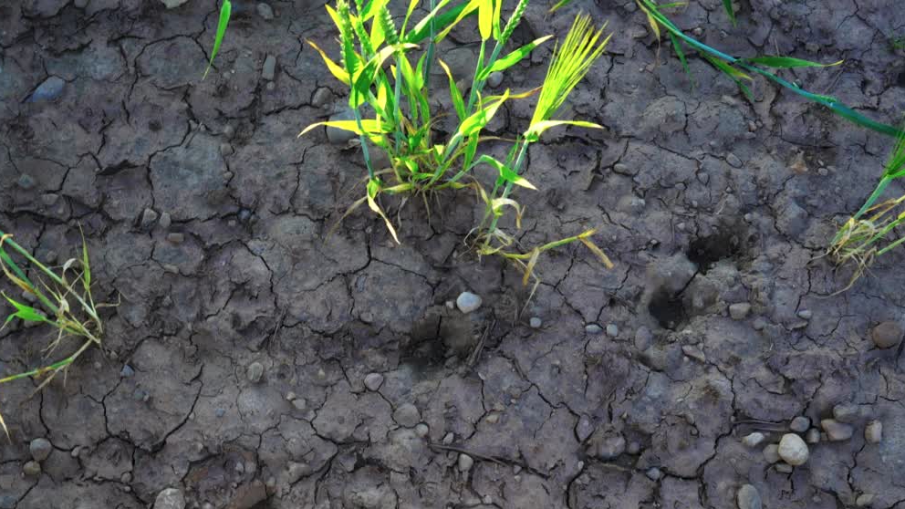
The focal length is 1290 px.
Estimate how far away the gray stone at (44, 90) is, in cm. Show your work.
Endpoints: (31, 102), (62, 78)
Real size ≈ 3.9 cm
Size in the image = sqrt((62 - 31)^2 + (102 - 78)^2) = 39 px
Distance = focal length * real size / size in the image = 1290 * 3.9 / 39 = 129.0 cm
